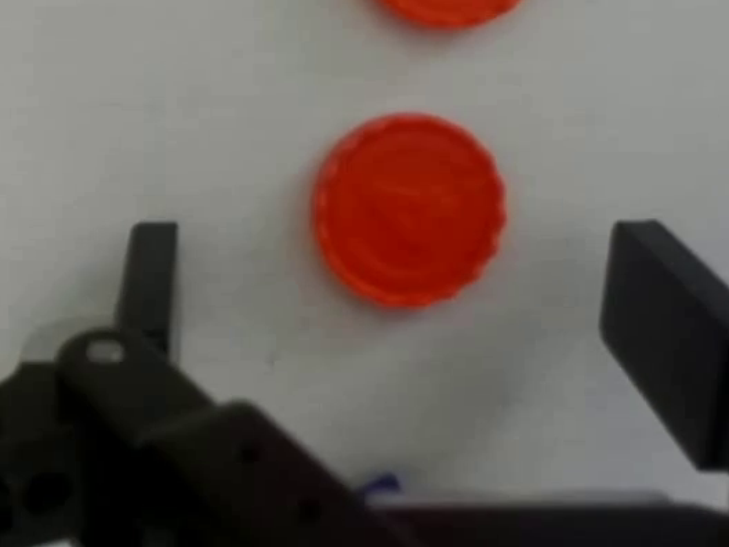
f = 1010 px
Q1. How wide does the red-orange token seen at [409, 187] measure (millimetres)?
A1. approx. 32 mm

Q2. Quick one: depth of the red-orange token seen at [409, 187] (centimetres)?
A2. approx. 16.4 cm

